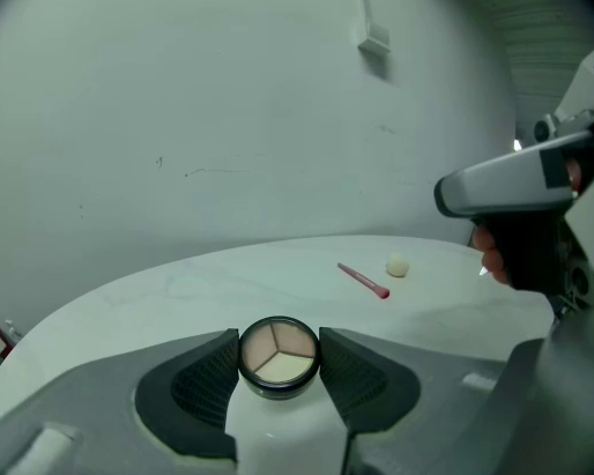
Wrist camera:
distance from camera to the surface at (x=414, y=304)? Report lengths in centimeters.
24.8
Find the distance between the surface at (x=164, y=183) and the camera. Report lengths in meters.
0.317
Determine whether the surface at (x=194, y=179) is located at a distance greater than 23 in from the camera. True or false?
False
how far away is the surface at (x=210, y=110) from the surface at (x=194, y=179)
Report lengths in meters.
0.156
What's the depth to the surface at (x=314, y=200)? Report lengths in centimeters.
45.3
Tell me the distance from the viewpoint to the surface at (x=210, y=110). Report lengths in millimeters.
300
